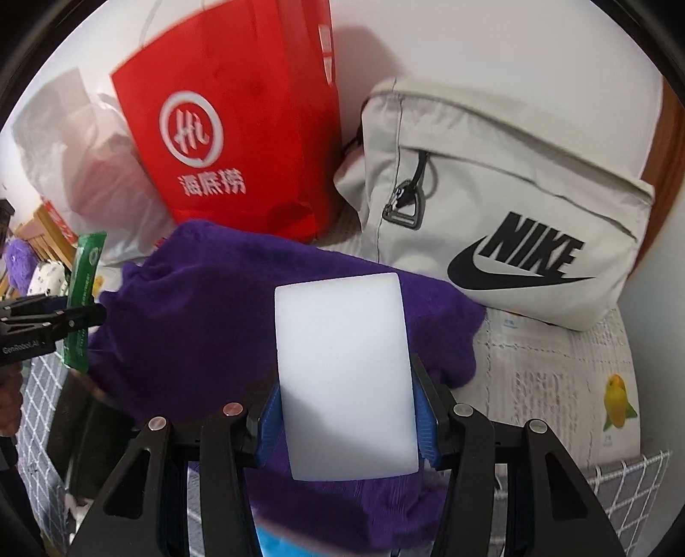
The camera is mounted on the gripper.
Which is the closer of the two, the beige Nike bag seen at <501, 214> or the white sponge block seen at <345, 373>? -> Of the two, the beige Nike bag seen at <501, 214> and the white sponge block seen at <345, 373>, the one nearest the camera is the white sponge block.
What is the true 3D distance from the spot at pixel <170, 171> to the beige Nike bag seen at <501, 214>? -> The spot at pixel <170, 171> and the beige Nike bag seen at <501, 214> are 33.6 cm apart.
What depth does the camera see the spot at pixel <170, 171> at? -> Relative to the camera, the spot at pixel <170, 171> sits at a depth of 23.0 cm.
